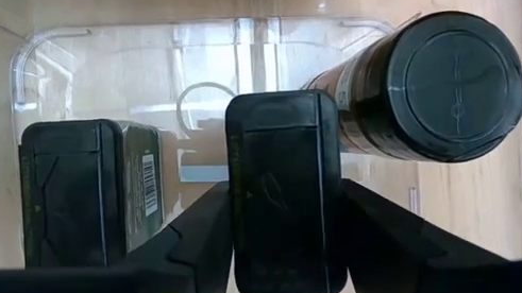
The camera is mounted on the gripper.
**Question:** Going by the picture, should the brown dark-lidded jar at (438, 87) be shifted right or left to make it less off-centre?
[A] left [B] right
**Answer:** A

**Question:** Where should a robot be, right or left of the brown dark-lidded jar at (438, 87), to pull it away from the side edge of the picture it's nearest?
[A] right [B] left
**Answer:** B

